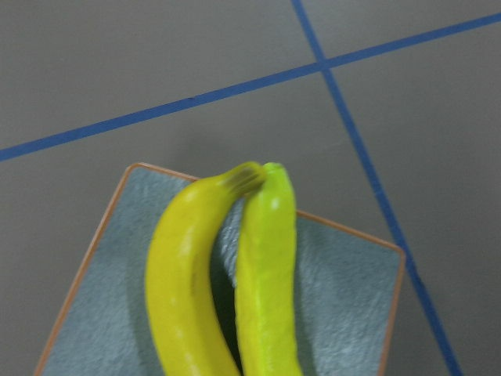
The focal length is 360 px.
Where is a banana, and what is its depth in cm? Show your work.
Position in the image: (267, 240)
Endpoints: (236, 271), (294, 269)
Span in pixels = √((294 − 236)² + (271 − 269)²) = 58 px
Actual span ≈ 3.9 cm
Distance = focal length × actual span / span in pixels = 360 × 3.9 / 58 = 24.2 cm
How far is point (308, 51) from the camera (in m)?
0.37
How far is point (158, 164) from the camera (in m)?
0.33
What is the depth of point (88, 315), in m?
0.24
